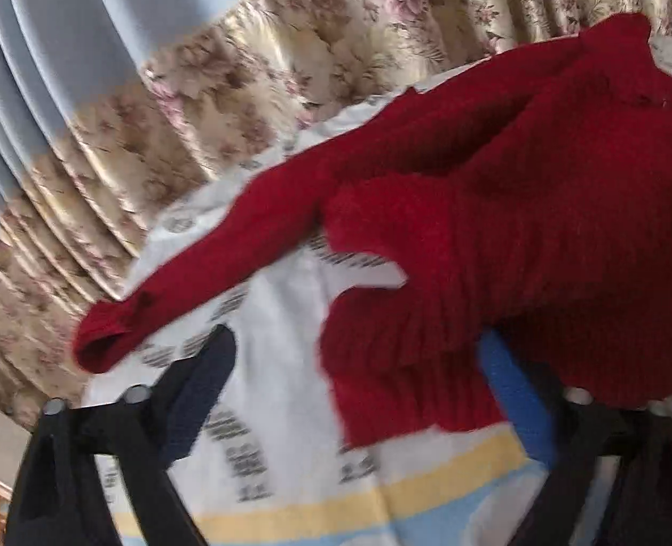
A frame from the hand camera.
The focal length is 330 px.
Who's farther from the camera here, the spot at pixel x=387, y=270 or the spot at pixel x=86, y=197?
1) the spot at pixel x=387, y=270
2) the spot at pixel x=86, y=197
2
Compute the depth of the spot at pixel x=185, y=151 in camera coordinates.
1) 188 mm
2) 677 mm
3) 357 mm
2
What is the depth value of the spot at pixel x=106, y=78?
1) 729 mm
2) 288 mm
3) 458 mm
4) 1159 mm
3
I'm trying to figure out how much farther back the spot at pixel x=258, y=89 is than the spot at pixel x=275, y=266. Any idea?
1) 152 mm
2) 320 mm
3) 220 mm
2
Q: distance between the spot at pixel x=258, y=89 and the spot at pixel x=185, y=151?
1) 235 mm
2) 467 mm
1
